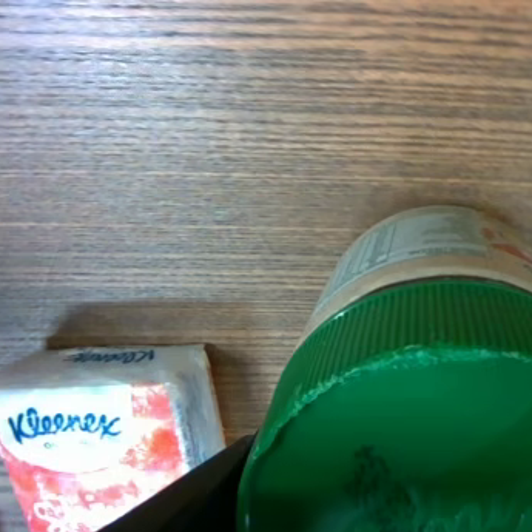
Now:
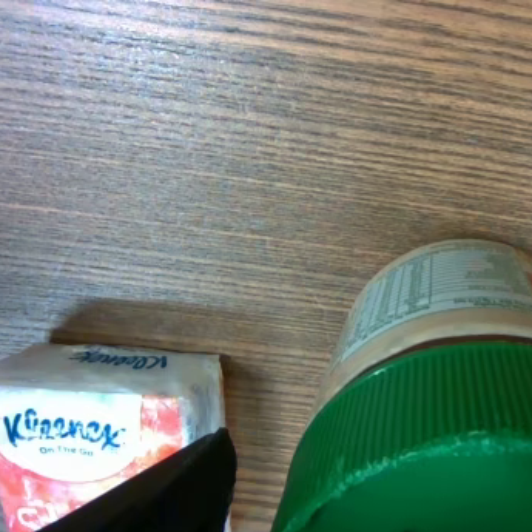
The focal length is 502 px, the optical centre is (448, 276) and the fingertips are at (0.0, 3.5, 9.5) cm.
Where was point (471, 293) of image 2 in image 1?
[425, 246]
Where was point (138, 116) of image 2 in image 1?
[96, 126]
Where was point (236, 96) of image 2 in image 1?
[184, 95]
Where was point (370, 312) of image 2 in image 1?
[338, 275]
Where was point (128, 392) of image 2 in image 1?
[118, 383]
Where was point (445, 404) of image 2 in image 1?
[389, 331]
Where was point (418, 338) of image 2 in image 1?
[374, 285]
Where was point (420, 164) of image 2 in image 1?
[364, 139]
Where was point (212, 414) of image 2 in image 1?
[202, 399]
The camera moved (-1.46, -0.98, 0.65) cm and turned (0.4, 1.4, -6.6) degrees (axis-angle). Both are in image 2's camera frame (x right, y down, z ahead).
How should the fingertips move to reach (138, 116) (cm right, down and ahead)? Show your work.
In image 1: (96, 126)
Lens distortion: small
With the camera's turn undone = (96, 126) rotated by (-0.4, -1.4, 6.6) degrees = (98, 87)
Disparity in x = 98 - 138 = -40 px
Pixels from centre = 98 - 448 = -350 px
Depth = (focal length · move right - pixels from centre · move ahead) / disparity = (502 · (-1.46) - (-350) · 0.65) / (-40) = (-732.92 - (-227.5)) / (-40) = -505.42 / (-40) = 12.6 cm
Right of the camera = (x - centre x) · depth / focal length = (138 - 448) · 12.6 / 502 = -7.8 cm
Down from the camera = (y - centre y) · depth / focal length = (116 - 276) · 12.6 / 502 = -4.0 cm
From the fingertips = (right, down, depth) - fingertips = (-7.8, -4.0, 12.6) - (0.0, 3.5, 9.5) = (-7.8, -7.5, 3.1) cm
Would the fingertips close on that exact spot? no
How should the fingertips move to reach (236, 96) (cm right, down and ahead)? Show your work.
In image 1: (184, 95)
Lens distortion: small
With the camera's turn undone = (184, 95) rotated by (-0.4, -1.4, 6.6) degrees = (192, 67)
Disparity in x = 192 - 236 = -44 px
Pixels from centre = 192 - 448 = -256 px
Depth = (focal length · move right - pixels from centre · move ahead) / disparity = (502 · (-1.46) - (-256) · 0.65) / (-44) = (-732.92 - (-166.4)) / (-44) = -566.52 / (-44) = 12.9 cm
Right of the camera = (x - centre x) · depth / focal length = (236 - 448) · 12.9 / 502 = -5.4 cm
Down from the camera = (y - centre y) · depth / focal length = (96 - 276) · 12.9 / 502 = -4.6 cm
From the fingertips = (right, down, depth) - fingertips = (-5.4, -4.6, 12.9) - (0.0, 3.5, 9.5) = (-5.4, -8.1, 3.4) cm
Would the fingertips close on that exact spot? no
